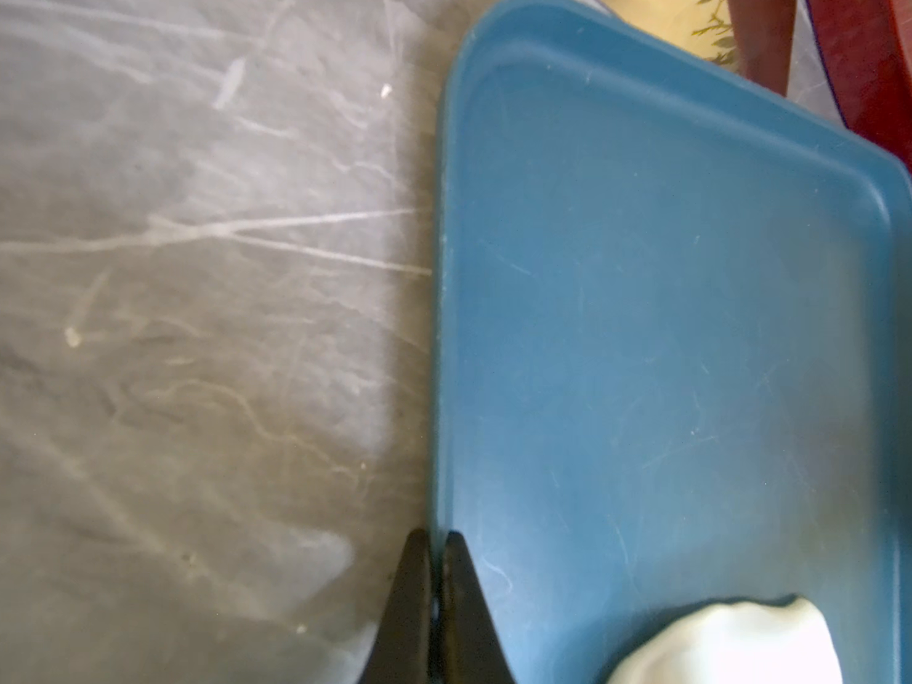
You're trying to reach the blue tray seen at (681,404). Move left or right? right
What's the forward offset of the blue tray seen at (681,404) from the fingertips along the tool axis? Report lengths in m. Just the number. 0.046
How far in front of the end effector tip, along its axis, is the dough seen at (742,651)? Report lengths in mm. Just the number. 13
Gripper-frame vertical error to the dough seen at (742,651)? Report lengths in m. down by 0.065
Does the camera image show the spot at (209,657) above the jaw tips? No
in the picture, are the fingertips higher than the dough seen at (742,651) Yes
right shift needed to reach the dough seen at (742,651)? Yes
